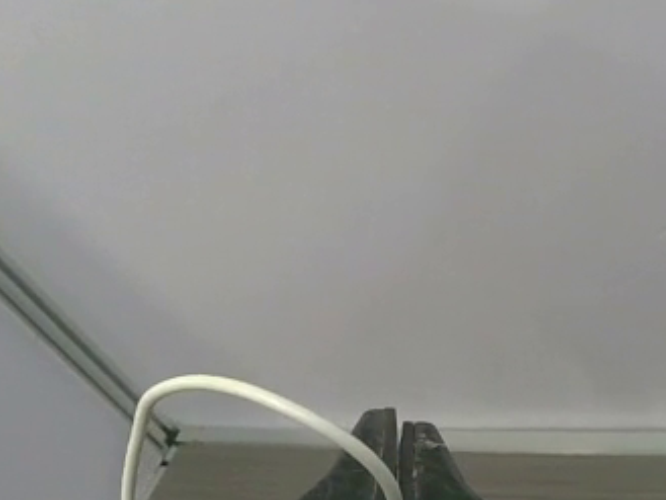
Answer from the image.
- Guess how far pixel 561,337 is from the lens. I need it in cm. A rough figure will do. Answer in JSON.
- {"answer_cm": 64}
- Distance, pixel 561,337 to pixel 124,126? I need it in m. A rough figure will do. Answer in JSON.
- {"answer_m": 0.39}
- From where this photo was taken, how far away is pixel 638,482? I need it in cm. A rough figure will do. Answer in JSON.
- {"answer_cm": 63}
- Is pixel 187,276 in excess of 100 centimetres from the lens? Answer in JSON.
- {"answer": false}
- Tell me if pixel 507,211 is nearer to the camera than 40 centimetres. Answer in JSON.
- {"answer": false}
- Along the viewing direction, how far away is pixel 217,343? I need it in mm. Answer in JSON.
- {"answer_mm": 846}
